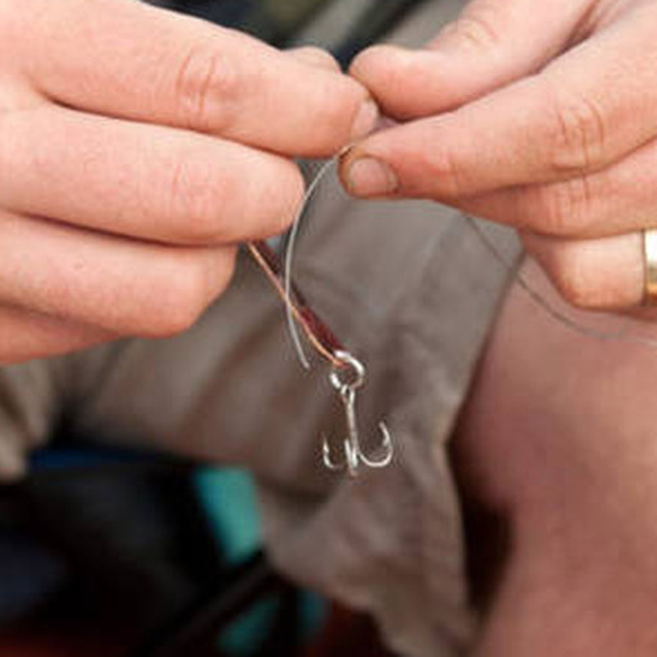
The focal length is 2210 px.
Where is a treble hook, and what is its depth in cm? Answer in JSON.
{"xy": [351, 423], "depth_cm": 54.0}
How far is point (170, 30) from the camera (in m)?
0.48
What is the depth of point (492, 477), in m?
0.63
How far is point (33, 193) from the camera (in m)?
0.48
